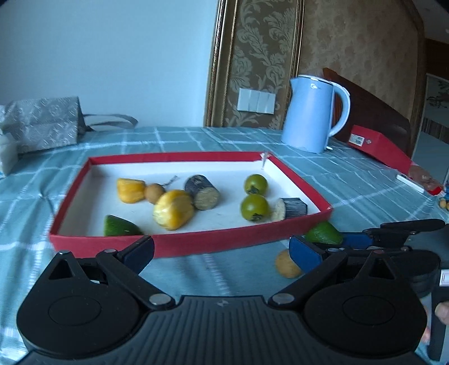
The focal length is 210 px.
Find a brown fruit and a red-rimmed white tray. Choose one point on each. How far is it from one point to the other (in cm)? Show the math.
Brown fruit: at (155, 190), depth ≈ 24.4 cm
Red-rimmed white tray: at (228, 171), depth ≈ 36.5 cm
Gap across the image ≈ 9.6 cm
Depth gap = 36.5 − 24.4 = 12.1 cm
Straight-line distance = √(gap across the image² + depth gap²) = √(9.6² + 12.1²) = 15.4 cm
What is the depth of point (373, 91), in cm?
115.5
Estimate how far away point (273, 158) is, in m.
0.371
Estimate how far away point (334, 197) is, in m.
0.345
